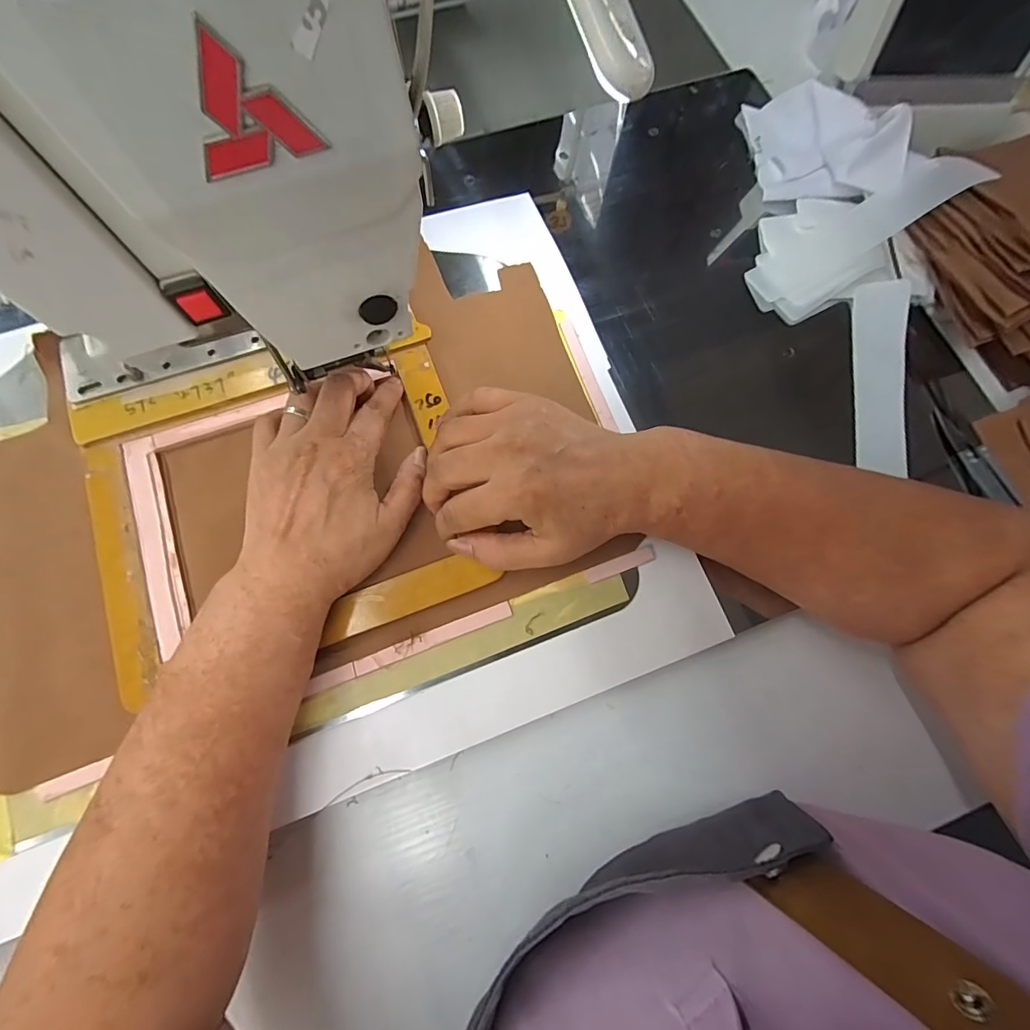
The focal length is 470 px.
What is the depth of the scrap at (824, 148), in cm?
38.4
